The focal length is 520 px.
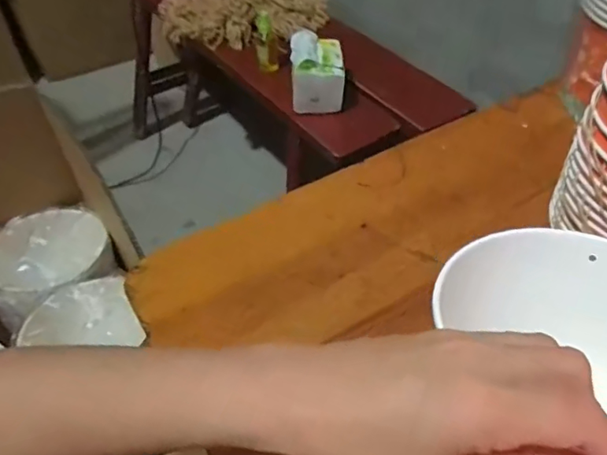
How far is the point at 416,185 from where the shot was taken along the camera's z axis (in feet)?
1.851

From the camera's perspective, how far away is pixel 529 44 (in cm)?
102.9

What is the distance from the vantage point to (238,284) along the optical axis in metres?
0.476

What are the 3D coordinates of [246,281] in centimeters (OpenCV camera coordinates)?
(-4.9, 4.8, 48.0)

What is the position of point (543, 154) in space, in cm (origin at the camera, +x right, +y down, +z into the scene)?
(29.2, -8.9, 60.0)

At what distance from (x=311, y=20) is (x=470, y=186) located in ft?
2.601

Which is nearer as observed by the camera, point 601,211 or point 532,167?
point 601,211

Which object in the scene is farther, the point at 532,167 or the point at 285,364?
the point at 532,167

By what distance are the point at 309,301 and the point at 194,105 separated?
1.338 m

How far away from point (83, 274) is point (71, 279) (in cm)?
2.2

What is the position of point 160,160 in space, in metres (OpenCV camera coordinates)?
(-0.415, -0.198, 1.608)

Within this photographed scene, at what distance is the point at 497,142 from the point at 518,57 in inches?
21.74

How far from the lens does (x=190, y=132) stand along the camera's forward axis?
1686mm

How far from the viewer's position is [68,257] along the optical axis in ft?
2.637

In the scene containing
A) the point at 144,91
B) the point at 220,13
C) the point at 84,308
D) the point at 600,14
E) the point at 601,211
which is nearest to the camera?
the point at 601,211

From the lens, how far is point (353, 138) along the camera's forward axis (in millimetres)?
1004

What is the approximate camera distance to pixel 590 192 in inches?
16.81

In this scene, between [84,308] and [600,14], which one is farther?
[84,308]

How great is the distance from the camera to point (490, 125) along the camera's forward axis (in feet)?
2.149

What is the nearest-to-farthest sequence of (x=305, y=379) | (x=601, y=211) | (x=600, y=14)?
(x=305, y=379) → (x=601, y=211) → (x=600, y=14)

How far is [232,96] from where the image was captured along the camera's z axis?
1713 millimetres

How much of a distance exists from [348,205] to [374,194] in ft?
0.113

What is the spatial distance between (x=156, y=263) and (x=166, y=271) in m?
0.019
